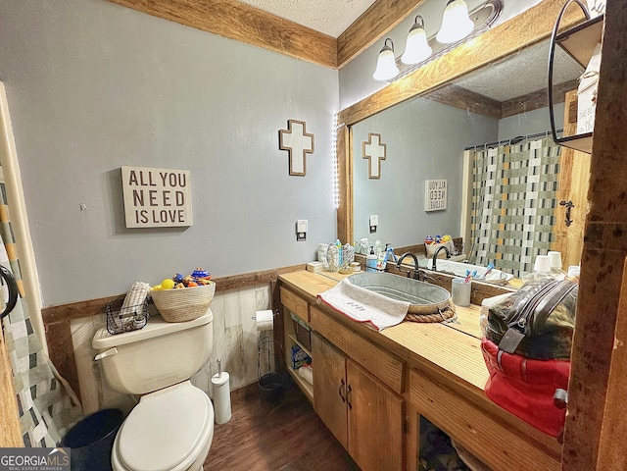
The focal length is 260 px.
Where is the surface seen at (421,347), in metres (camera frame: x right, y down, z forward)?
(0.36, 0.37, 0.84)

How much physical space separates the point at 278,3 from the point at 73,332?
2.05 metres

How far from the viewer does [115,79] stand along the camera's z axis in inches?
49.2

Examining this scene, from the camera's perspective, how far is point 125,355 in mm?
1207

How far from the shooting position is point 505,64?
1045 mm

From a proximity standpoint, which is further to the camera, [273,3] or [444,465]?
[273,3]

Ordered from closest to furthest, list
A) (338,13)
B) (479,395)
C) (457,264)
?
1. (479,395)
2. (457,264)
3. (338,13)

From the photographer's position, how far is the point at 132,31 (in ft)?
4.17

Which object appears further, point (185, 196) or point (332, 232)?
point (332, 232)

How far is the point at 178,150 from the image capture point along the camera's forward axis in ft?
4.64

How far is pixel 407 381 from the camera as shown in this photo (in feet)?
2.93

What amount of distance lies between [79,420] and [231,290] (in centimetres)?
92

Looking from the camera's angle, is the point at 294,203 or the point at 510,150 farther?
the point at 294,203

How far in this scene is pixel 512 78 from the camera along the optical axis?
1051mm

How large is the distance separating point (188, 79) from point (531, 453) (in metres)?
1.98

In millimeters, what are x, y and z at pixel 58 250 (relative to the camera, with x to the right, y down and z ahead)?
(-1189, 71, 1196)

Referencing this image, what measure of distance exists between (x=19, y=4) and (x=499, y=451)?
2.29m

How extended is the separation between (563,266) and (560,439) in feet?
2.27

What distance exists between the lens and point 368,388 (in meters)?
1.04

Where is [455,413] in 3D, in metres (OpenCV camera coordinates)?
(0.41, 0.51, 0.74)

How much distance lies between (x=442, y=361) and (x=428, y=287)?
0.55 metres

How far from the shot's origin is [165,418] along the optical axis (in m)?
1.10

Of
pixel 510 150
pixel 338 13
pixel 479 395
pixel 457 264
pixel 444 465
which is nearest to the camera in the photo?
pixel 479 395
